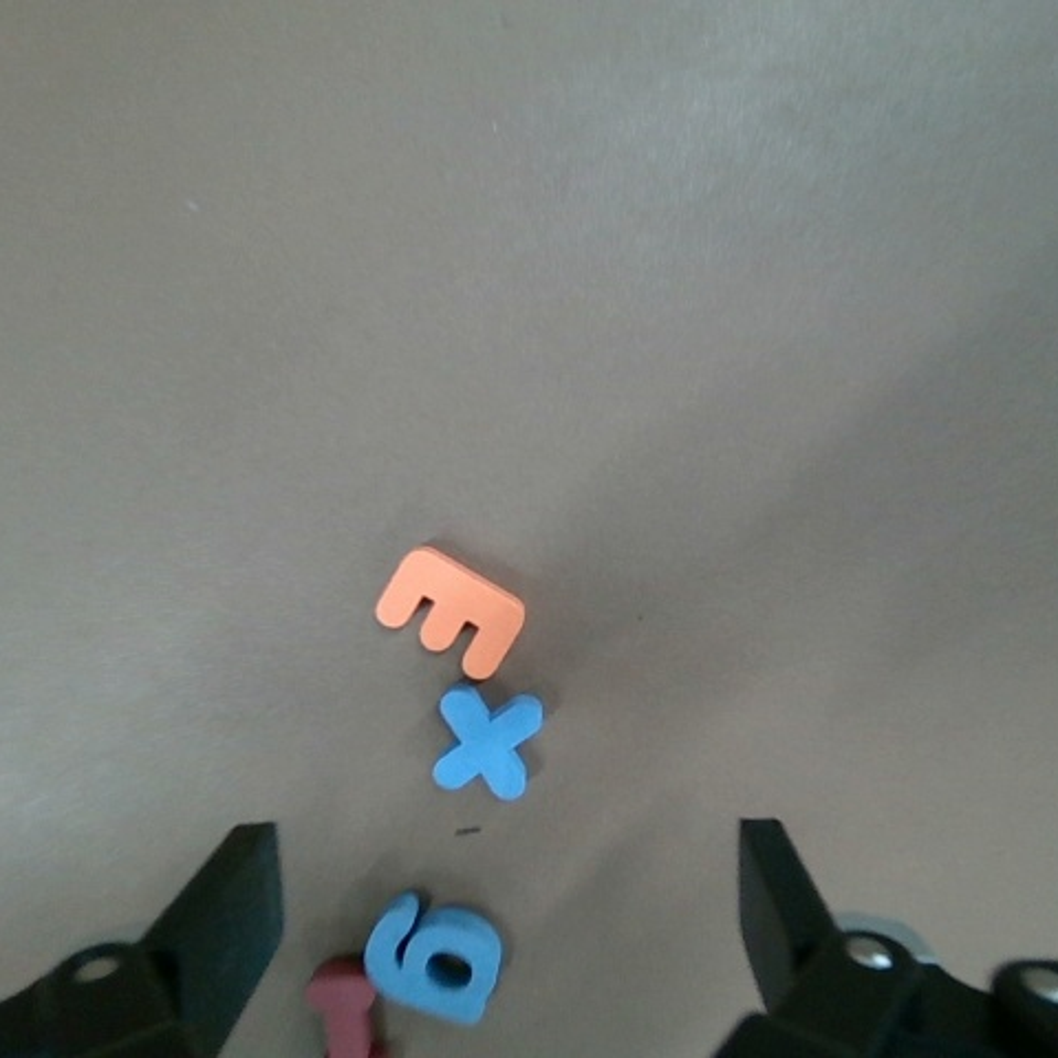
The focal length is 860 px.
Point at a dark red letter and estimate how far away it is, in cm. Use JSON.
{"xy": [344, 1003], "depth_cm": 20.7}
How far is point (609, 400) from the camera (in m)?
0.20
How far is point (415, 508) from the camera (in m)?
0.20
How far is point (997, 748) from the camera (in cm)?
20.9
